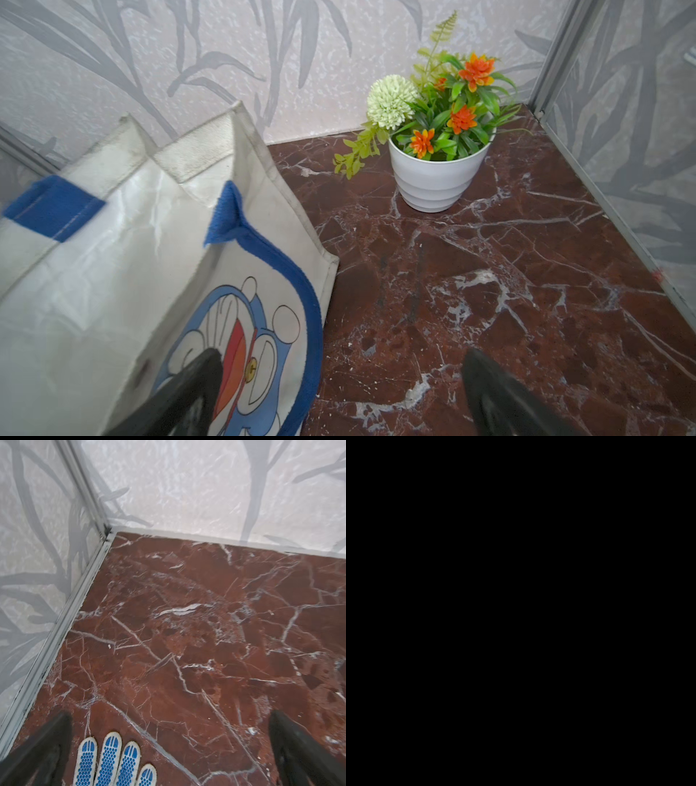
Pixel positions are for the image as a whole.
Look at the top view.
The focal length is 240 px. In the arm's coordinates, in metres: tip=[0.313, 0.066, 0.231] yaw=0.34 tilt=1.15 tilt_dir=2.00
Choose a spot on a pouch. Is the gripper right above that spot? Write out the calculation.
Pouch: pixel (94, 282)
Spot straight below the gripper: (381, 405)
Offset right in the image ≈ -0.215 m
Offset up in the image ≈ 0.067 m
Image right, in the arm's axes = (cos(yaw), sin(yaw)) = (cos(0.34), sin(0.34)) = (0.943, 0.333)
Image up, in the arm's axes = (-sin(yaw), cos(yaw)) = (-0.333, 0.943)
Move = offset right × image right + offset up × image up = -0.215 × (0.943, 0.333) + 0.067 × (-0.333, 0.943) = (-0.225, -0.008) m
New position = tip + move = (0.313, 0.066) + (-0.225, -0.008) = (0.088, 0.058) m
Length of the move = √((-0.225)² + (-0.008)²) = 0.225 m
Lined up (within 0.02 m)? 0.225 ≥ 0.02, so no
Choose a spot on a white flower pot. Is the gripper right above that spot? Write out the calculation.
White flower pot: pixel (436, 177)
Spot straight below the gripper: (381, 405)
Offset right in the image ≈ 0.095 m
Offset up in the image ≈ 0.208 m
Image right, in the arm's axes = (cos(yaw), sin(yaw)) = (cos(0.34), sin(0.34)) = (0.943, 0.333)
Image up, in the arm's axes = (-sin(yaw), cos(yaw)) = (-0.333, 0.943)
Move = offset right × image right + offset up × image up = 0.095 × (0.943, 0.333) + 0.208 × (-0.333, 0.943) = (0.020, 0.228) m
New position = tip + move = (0.313, 0.066) + (0.020, 0.228) = (0.333, 0.294) m
Length of the move = √(0.020² + 0.228²) = 0.229 m
Lined up (within 0.02 m)? 0.229 ≥ 0.02, so no
